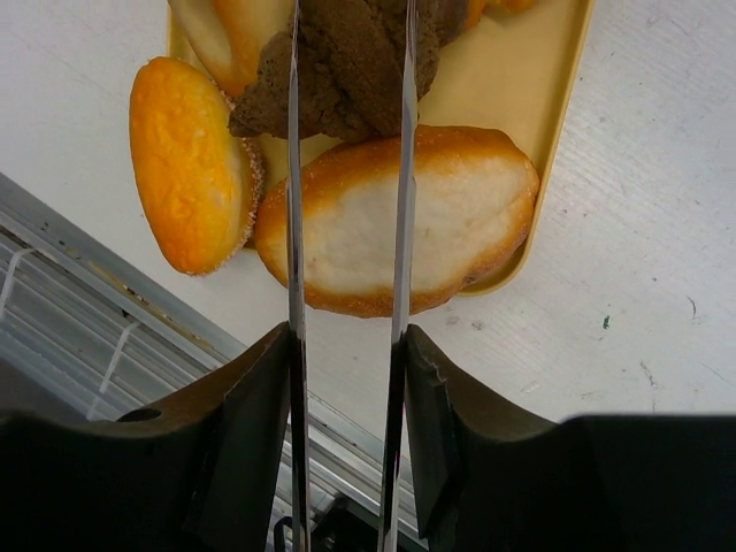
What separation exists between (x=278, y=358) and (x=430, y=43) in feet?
0.451

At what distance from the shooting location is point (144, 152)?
0.230 meters

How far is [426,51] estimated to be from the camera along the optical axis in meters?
0.176

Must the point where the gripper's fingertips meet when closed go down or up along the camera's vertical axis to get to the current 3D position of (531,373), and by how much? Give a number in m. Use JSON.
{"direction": "down", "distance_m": 0.039}

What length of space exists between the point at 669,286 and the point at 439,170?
155 millimetres

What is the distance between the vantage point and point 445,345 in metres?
0.284

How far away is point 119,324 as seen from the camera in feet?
1.101

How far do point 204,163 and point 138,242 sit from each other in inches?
4.56

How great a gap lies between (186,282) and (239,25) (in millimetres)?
175

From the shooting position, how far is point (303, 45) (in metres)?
0.169

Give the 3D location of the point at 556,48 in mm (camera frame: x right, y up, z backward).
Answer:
(96, 119, -228)

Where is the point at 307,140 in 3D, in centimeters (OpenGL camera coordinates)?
(-3.5, 8.1, -25.8)

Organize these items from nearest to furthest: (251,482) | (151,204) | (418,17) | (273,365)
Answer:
(251,482) → (273,365) → (418,17) → (151,204)

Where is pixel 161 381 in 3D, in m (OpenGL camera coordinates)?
(-0.156, -0.074, -0.338)

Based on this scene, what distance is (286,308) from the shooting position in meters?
0.298

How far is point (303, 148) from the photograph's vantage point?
261 mm

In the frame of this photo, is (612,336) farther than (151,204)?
Yes

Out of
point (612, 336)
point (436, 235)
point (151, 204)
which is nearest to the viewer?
point (436, 235)

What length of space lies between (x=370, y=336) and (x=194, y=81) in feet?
0.581

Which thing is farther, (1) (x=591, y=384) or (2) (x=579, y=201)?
(1) (x=591, y=384)

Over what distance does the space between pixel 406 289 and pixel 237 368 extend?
0.364 ft

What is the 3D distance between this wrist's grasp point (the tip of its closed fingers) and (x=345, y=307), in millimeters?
79

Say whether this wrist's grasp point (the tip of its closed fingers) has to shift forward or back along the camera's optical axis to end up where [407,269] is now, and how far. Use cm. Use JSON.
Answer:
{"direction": "forward", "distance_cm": 5.0}

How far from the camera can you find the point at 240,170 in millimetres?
234

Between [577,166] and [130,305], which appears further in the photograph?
[130,305]

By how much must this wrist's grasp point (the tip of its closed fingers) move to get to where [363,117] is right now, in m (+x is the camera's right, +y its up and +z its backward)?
(0.004, 0.085, -0.037)

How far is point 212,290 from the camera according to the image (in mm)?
306
